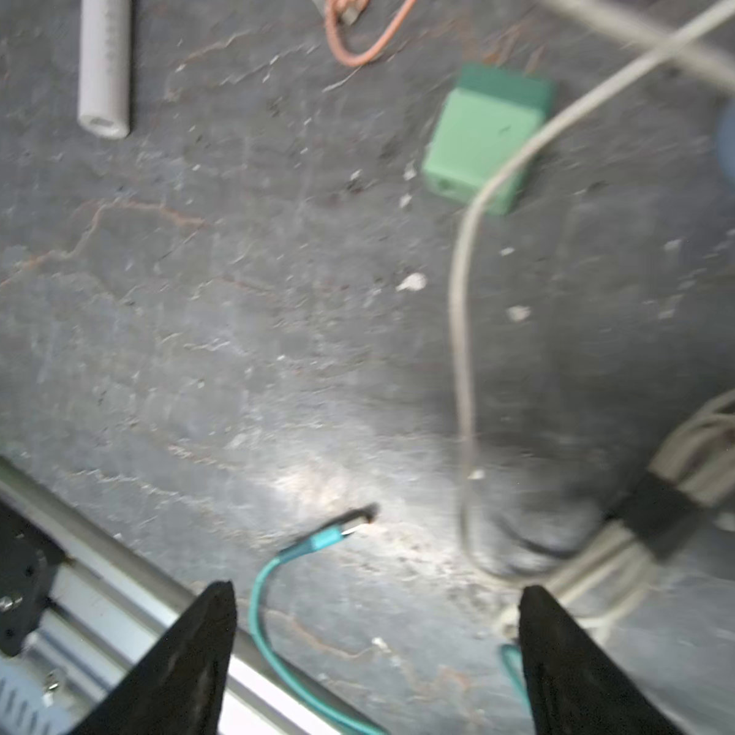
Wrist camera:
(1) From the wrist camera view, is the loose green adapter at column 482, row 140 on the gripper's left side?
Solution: no
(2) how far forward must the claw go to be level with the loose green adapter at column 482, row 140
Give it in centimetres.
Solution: The loose green adapter at column 482, row 140: 12.4 centimetres.
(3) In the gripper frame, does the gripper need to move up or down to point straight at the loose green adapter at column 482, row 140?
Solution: It's up in the gripper's frame.
